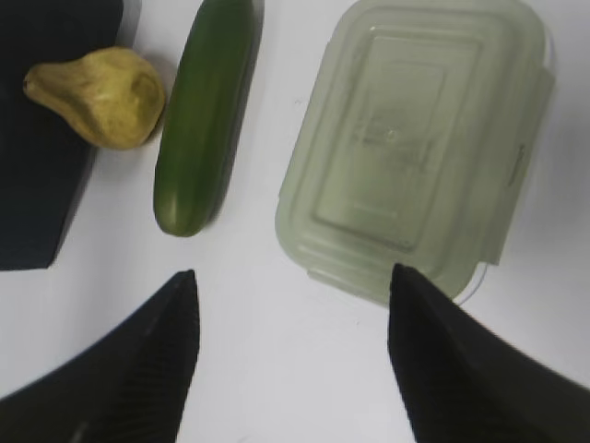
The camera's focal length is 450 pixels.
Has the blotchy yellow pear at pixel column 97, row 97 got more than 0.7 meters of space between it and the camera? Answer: no
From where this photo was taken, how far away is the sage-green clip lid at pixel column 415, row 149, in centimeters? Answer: 20.0 centimeters
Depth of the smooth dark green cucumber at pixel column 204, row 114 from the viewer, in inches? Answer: 11.3 inches
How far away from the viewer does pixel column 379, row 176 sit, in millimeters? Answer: 205 millimeters
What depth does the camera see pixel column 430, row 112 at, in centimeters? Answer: 19.9 centimeters
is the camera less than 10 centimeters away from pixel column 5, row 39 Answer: no
